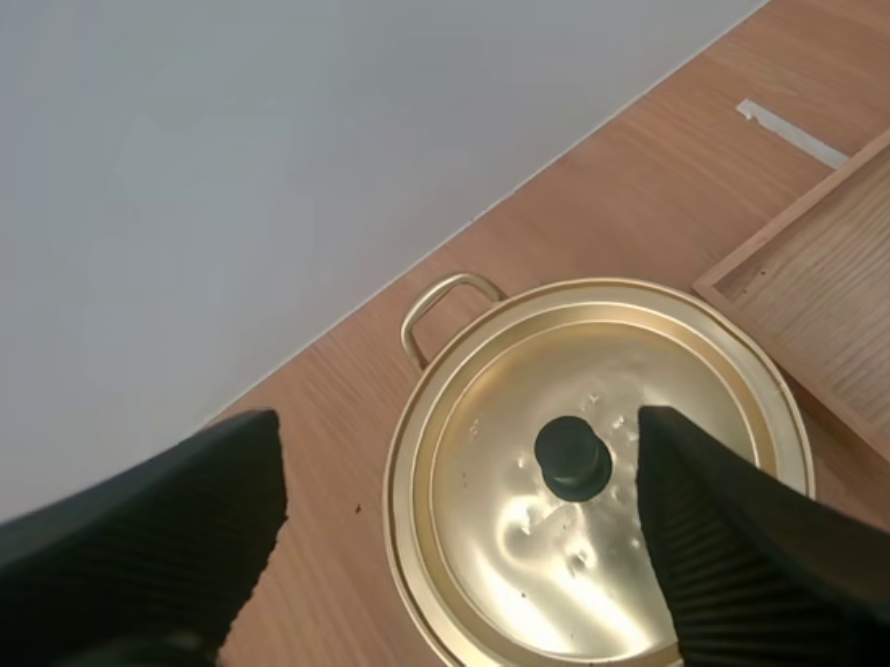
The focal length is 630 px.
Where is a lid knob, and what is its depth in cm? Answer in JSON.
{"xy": [573, 454], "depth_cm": 22.5}
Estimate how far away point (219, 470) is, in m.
0.091
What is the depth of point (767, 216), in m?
0.370
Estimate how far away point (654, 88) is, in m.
0.448
